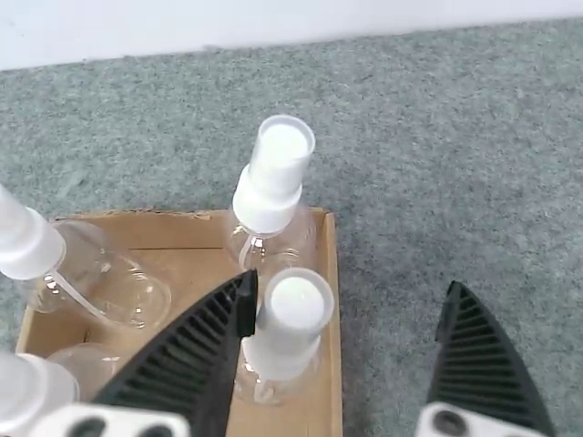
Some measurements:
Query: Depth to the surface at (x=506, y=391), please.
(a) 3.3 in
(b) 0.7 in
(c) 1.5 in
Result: a
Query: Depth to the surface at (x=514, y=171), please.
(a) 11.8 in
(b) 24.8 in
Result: a
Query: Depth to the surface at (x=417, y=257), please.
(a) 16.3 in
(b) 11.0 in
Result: b
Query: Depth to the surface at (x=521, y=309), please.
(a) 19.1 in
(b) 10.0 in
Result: b
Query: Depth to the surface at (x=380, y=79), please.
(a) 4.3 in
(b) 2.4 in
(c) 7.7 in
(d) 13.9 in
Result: d
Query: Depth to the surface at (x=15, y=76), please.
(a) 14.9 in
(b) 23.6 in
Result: a
